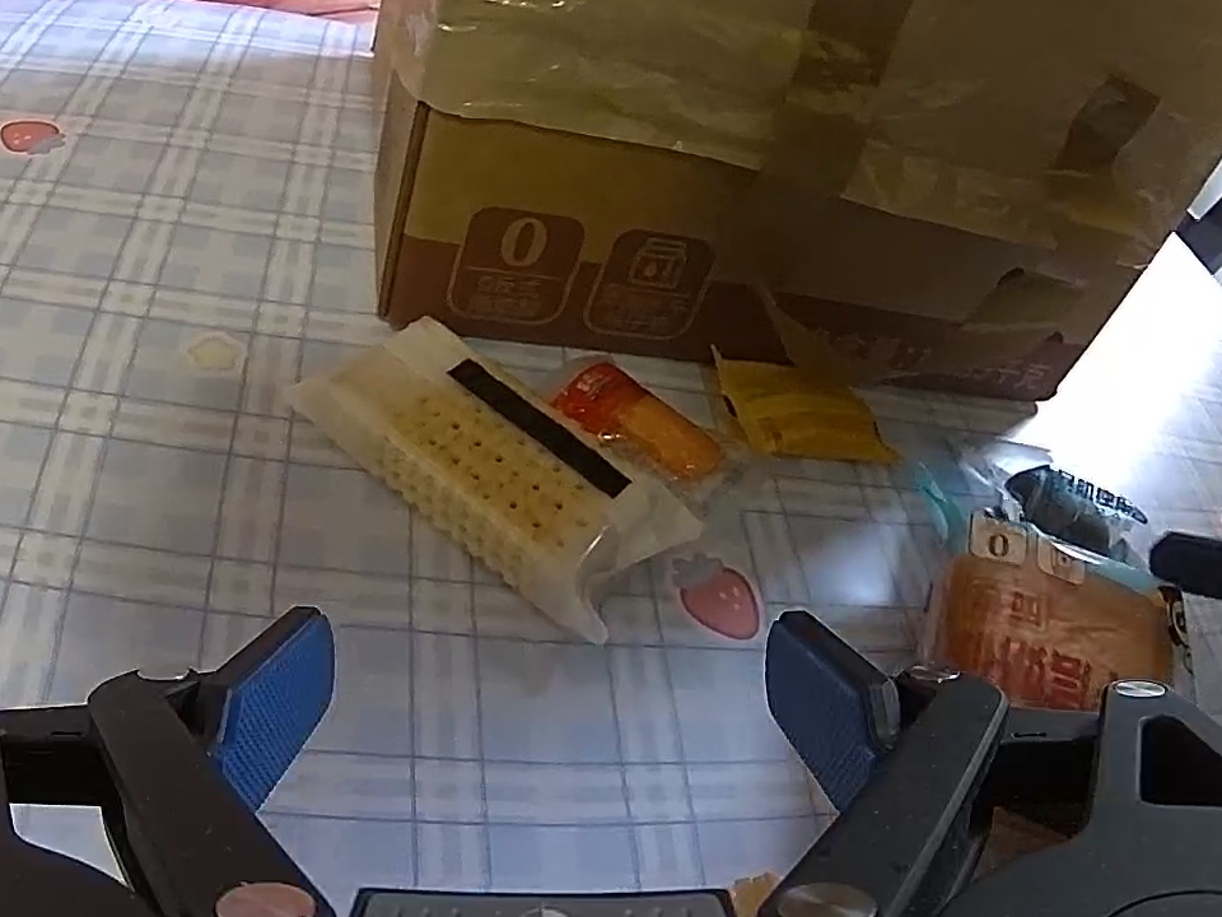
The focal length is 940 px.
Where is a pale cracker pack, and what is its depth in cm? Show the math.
Pixel: (494, 490)
Endpoints: (357, 352), (626, 569)
Span in the image = √((626 - 357)² + (569 - 352)²) = 346 px
True span ≈ 9.7 cm
Depth = focal length · true span / span in the image = 940 · 9.7 / 346 = 26.4 cm
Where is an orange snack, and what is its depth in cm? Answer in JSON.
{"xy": [647, 427], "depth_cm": 28.8}
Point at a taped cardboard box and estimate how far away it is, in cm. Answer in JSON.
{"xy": [793, 51], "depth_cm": 24.2}
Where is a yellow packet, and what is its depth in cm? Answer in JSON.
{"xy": [800, 414], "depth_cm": 31.8}
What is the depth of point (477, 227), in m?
0.276
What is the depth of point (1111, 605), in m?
0.236
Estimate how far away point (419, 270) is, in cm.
28.6
